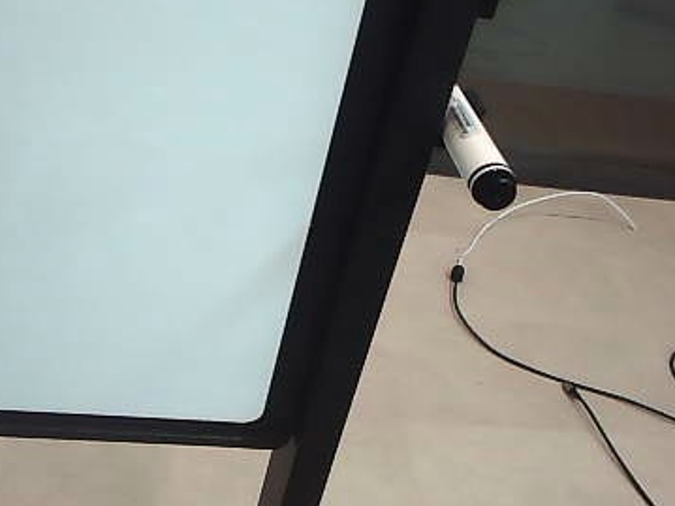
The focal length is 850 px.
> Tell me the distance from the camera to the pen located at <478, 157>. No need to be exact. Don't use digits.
Three hundred three millimetres
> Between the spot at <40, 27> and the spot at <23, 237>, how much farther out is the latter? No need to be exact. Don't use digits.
Forty-nine millimetres
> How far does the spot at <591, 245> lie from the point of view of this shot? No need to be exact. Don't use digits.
Two thousand one hundred fifty-three millimetres
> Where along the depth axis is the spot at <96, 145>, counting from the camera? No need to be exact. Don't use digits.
Three hundred twenty-four millimetres
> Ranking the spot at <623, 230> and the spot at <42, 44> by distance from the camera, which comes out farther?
The spot at <623, 230>
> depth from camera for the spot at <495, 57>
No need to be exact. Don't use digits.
Two thousand one hundred sixteen millimetres
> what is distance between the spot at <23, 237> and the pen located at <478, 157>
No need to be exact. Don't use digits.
One hundred eighty-four millimetres
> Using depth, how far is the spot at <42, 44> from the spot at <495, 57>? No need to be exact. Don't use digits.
One thousand nine hundred twenty-five millimetres
